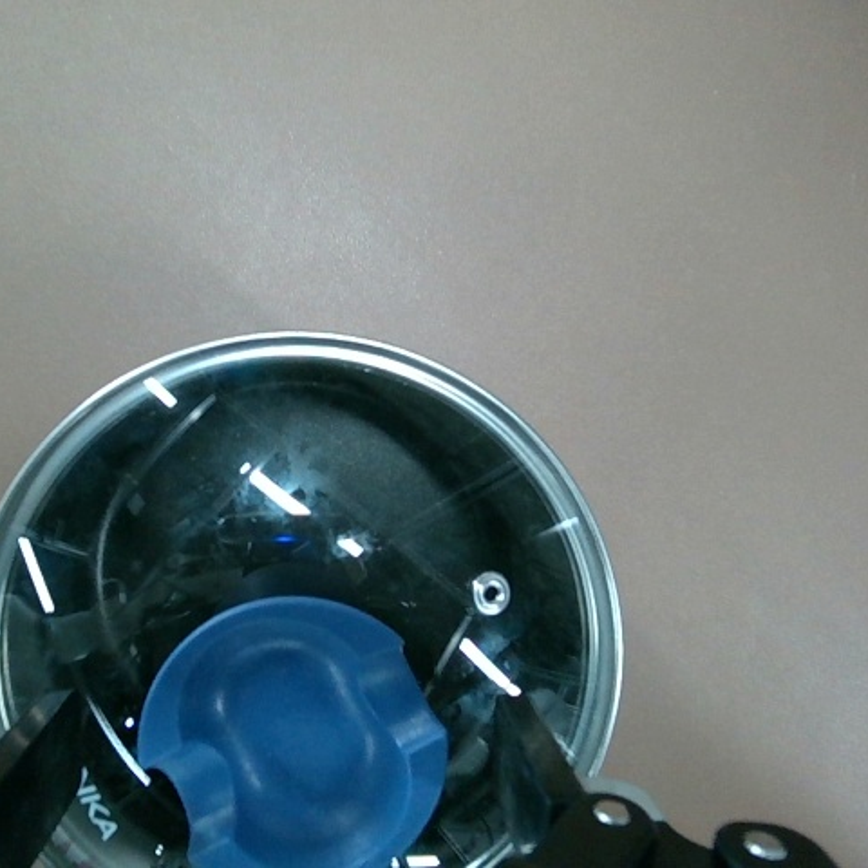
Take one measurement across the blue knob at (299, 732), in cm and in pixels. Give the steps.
Physical size: about 6.1 cm
Edges: (140, 732), (445, 732)
Size in pixels = 445 - 140 = 305 px
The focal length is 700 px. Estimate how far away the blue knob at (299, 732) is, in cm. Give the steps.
Depth = focal length * physical size / size in pixels = 700 * 6.1 / 305 = 14.0 cm
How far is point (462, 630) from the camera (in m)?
0.230
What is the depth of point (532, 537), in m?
0.201
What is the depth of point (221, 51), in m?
0.254
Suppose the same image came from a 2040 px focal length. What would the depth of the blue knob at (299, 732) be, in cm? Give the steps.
Depth = focal length * physical size / size in pixels = 2040 * 6.1 / 305 = 40.8 cm
